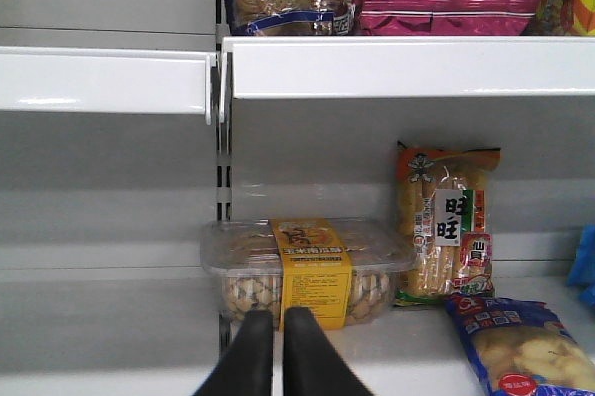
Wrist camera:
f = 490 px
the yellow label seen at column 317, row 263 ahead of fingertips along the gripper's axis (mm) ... 364
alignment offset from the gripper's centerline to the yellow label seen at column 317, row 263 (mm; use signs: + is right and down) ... (46, 155)
